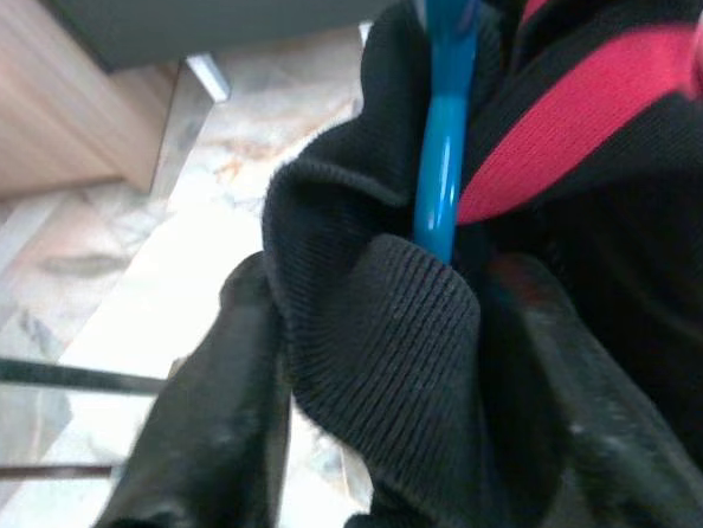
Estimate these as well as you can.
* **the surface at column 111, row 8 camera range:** 812 millimetres.
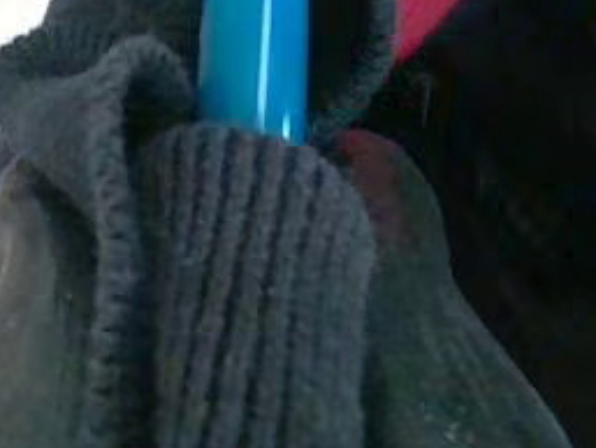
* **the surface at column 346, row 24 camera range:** 78 millimetres.
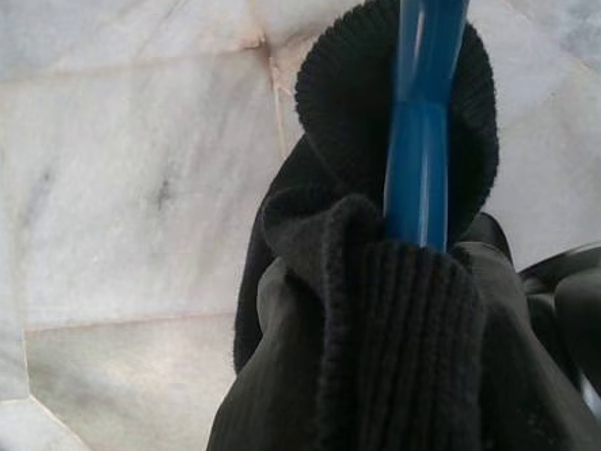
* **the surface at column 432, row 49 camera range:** 73 millimetres.
